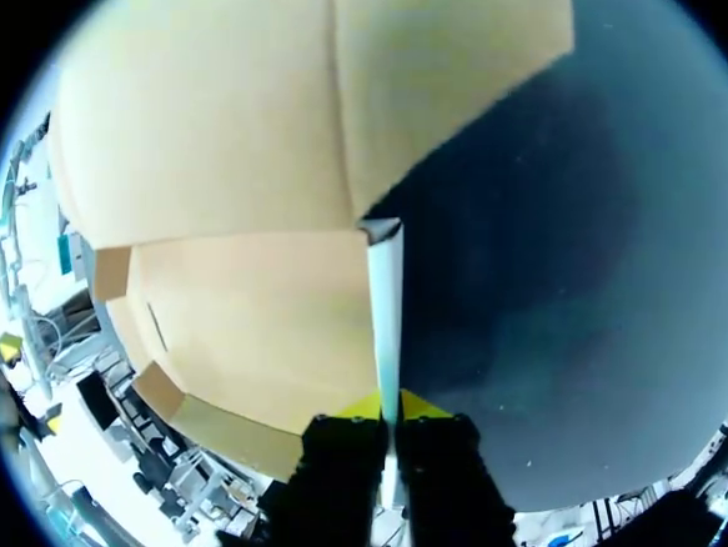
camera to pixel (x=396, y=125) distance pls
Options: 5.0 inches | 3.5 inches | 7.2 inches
3.5 inches
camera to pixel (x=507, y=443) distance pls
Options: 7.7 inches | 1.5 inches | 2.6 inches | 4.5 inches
4.5 inches
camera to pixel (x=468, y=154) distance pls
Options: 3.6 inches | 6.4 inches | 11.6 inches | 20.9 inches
3.6 inches
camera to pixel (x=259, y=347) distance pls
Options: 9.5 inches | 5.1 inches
5.1 inches
